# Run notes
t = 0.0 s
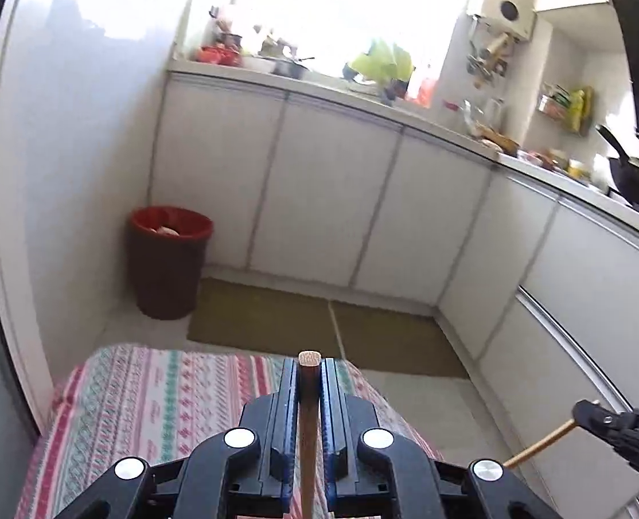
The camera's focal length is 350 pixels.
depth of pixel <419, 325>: 144.0 centimeters
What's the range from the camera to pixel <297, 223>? 125.0 centimeters
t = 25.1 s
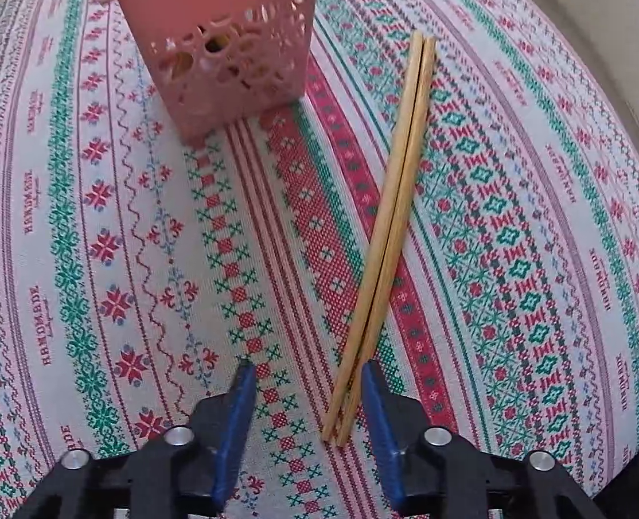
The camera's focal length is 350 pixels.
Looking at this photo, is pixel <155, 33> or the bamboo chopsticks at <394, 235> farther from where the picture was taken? the bamboo chopsticks at <394, 235>
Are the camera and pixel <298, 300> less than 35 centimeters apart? yep
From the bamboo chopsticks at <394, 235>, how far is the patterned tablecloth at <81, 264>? 15.2 centimeters
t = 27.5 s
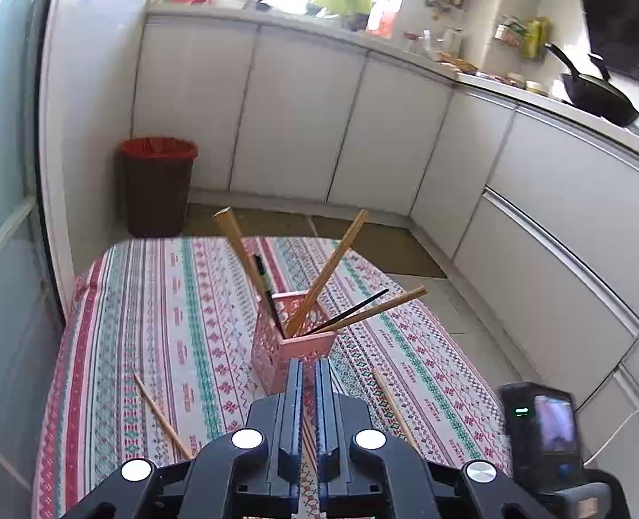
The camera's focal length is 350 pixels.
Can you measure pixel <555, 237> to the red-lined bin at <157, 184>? 117.7 centimeters
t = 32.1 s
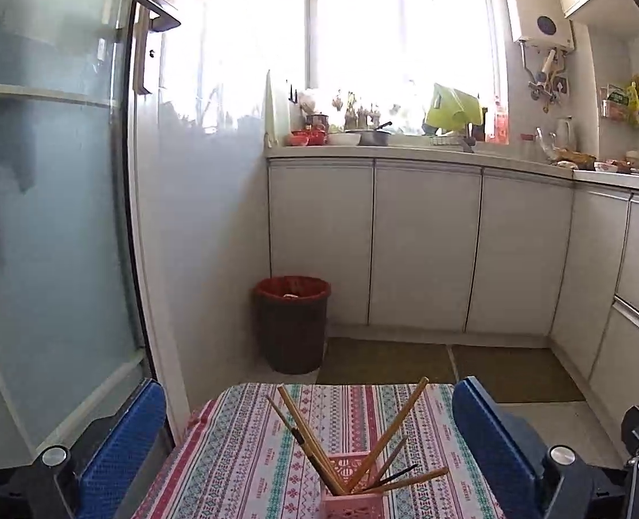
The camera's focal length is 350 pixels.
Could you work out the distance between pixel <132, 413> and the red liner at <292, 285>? 126.9 centimeters
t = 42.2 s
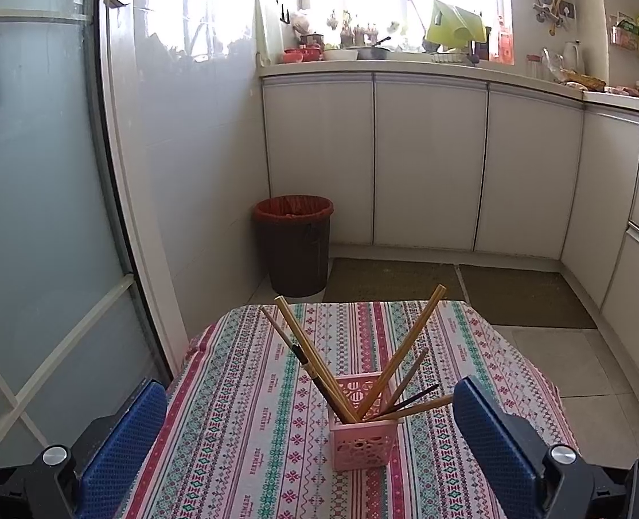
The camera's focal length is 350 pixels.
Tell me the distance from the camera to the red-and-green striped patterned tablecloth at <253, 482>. 35.9 centimeters
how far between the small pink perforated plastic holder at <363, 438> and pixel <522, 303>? 104.5 centimeters
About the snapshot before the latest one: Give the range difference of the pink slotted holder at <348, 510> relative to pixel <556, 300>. -88.2 centimeters
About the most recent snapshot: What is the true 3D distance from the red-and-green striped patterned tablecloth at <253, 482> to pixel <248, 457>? 4.0 centimeters
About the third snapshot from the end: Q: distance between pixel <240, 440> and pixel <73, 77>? 78.4 centimeters
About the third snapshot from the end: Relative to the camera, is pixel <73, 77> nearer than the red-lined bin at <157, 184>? yep
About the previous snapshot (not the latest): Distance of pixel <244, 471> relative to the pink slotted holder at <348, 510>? 20.7 centimeters
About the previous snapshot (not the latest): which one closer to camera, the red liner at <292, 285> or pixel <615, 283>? pixel <615, 283>
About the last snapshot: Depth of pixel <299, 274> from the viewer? 119.8 centimeters
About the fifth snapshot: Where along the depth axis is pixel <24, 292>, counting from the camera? 26.9 centimeters
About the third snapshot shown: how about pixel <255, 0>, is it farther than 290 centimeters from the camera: nope
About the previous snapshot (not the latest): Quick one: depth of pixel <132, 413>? 8.3 centimeters
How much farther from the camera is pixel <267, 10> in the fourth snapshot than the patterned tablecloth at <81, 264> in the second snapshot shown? 98.6 centimeters
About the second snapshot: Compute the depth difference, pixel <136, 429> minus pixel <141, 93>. -3.9 centimeters
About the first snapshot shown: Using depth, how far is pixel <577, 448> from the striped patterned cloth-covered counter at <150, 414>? 94.7 centimeters
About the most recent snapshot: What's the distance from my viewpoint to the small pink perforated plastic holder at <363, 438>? 34.2 centimeters
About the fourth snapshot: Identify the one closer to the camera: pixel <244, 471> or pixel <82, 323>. pixel <82, 323>
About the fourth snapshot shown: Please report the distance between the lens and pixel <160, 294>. 52.1 centimeters
